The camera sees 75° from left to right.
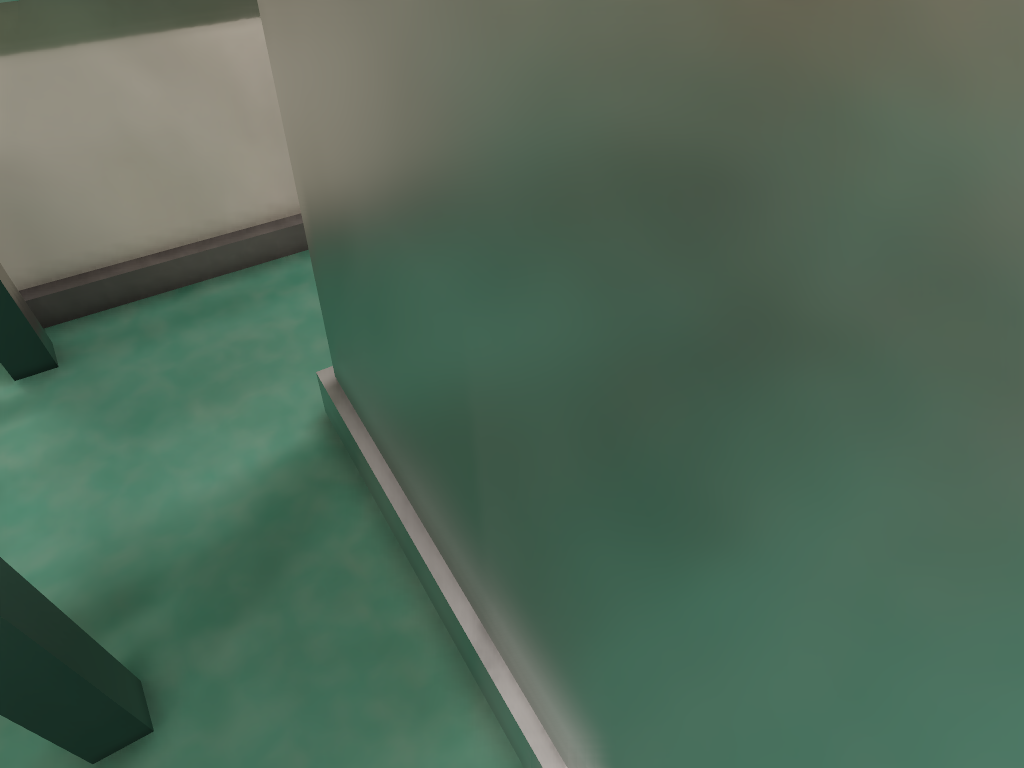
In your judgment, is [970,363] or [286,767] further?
[286,767]

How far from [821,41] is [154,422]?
101.5 cm

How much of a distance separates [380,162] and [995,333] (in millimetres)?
390

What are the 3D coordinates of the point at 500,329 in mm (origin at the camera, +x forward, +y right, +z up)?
(387, -7, 32)

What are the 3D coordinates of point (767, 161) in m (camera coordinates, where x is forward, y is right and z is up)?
(0.187, 0.072, 0.063)

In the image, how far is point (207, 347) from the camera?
1.07 meters

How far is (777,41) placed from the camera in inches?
6.72

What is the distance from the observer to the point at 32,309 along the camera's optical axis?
1.04 meters

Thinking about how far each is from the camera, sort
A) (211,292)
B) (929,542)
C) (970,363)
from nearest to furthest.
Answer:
(970,363) < (929,542) < (211,292)

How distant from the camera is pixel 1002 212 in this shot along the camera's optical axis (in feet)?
0.46

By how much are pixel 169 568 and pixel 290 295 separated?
1.686ft

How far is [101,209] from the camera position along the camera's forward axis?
102.9 cm

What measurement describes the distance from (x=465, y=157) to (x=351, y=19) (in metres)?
0.14

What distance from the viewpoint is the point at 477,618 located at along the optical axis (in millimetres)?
720

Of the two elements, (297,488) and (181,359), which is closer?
(297,488)

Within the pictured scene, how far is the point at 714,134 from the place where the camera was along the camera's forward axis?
19.9 centimetres

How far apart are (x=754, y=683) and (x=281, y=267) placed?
1.11m

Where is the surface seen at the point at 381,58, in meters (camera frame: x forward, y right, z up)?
(0.389, -0.077, 0.191)

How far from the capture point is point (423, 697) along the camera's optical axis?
0.75 metres

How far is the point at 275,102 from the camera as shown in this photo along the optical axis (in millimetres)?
1062

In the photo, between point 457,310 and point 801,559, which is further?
point 457,310

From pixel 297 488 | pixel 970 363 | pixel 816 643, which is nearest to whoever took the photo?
pixel 970 363

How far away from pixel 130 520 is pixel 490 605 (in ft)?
1.72
